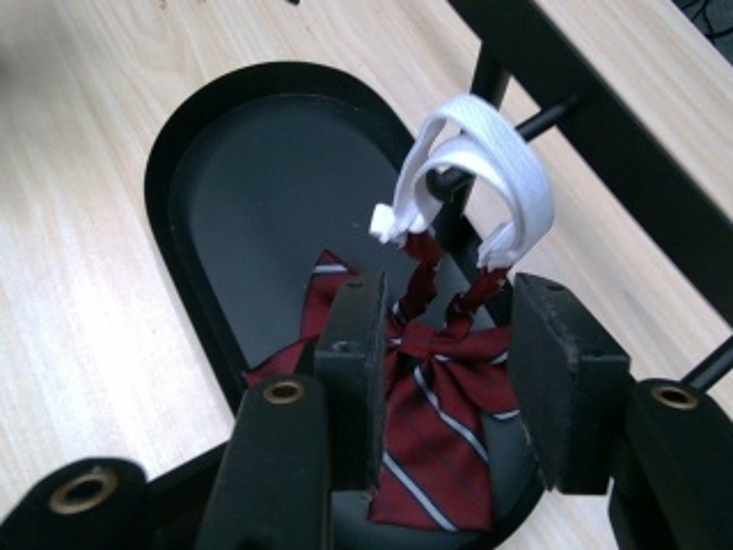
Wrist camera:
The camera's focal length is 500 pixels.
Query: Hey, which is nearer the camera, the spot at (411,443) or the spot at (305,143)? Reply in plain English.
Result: That would be the spot at (411,443).
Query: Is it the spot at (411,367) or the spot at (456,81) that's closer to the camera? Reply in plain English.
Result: The spot at (411,367), it seems.
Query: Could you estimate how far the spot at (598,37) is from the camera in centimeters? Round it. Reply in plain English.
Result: Looks like 35 centimetres.
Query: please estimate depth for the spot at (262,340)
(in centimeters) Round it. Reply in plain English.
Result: About 29 centimetres.
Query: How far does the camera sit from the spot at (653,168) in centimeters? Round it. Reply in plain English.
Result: Approximately 11 centimetres.
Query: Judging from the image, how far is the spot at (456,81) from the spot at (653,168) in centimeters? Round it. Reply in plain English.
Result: 26 centimetres or so.
